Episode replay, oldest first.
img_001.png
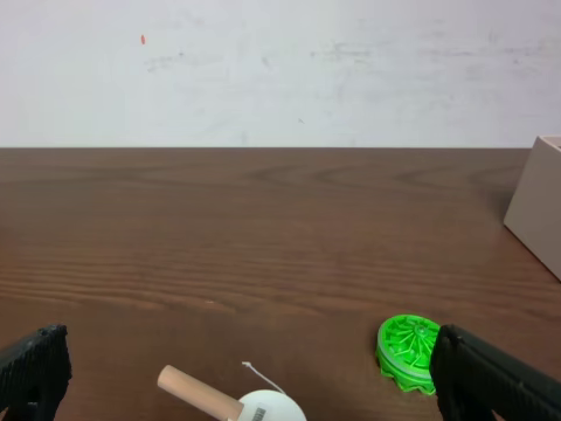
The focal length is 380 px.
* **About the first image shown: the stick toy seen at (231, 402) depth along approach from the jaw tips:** 4 in
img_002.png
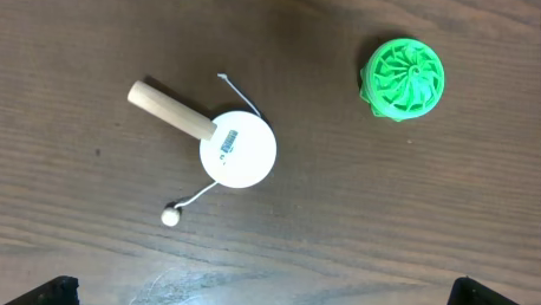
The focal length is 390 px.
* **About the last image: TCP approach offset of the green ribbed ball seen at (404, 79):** 7 in
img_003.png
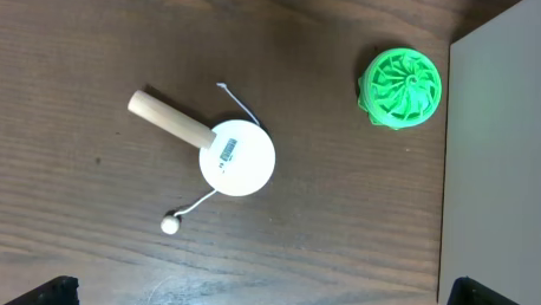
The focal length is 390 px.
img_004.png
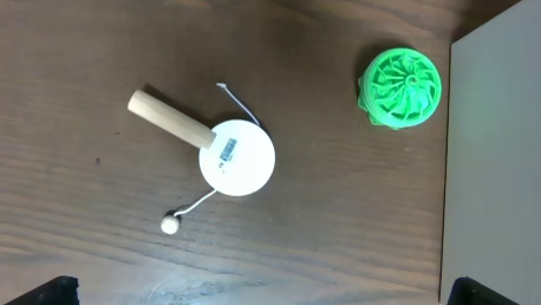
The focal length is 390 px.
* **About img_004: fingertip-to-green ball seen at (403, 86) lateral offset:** right by 4 in
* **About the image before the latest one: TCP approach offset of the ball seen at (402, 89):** 7 in
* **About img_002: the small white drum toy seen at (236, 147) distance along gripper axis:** 6 in
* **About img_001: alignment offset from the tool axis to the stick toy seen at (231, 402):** left by 0 in, down by 6 in
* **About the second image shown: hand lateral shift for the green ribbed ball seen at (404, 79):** right by 4 in
